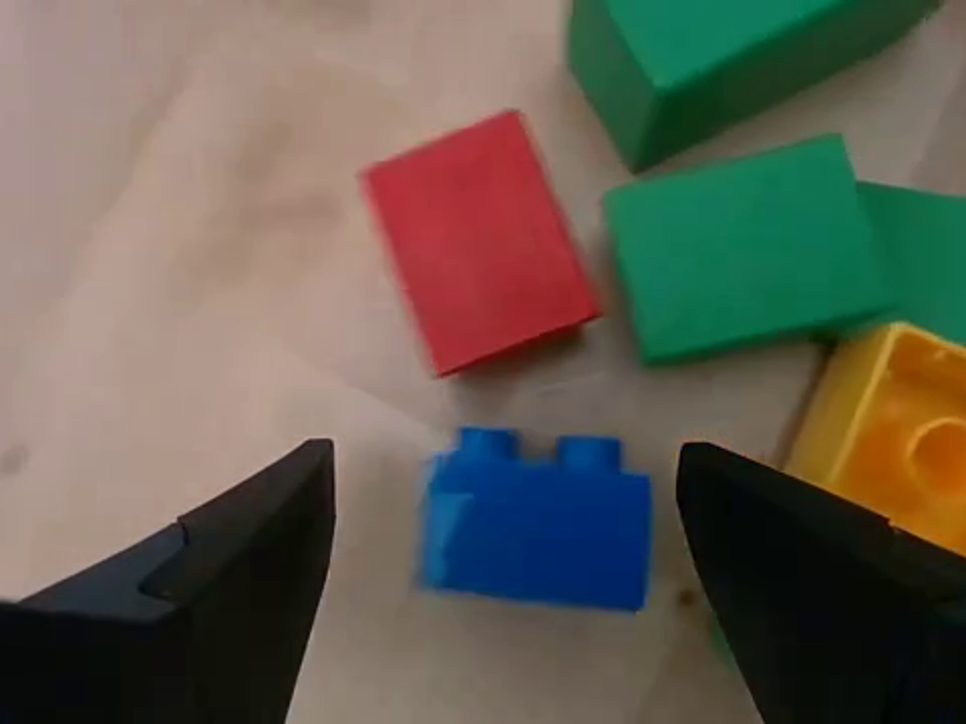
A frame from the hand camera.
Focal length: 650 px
With respect to the TCP, which is closer, the yellow block @ [936, 453] or the small blue two-stud block @ [532, 527]? Answer: The small blue two-stud block is nearer.
As the gripper's camera sees it, which way, up or down, to aim at the red block @ [479, 238]? Answer: Up, in its own frame.
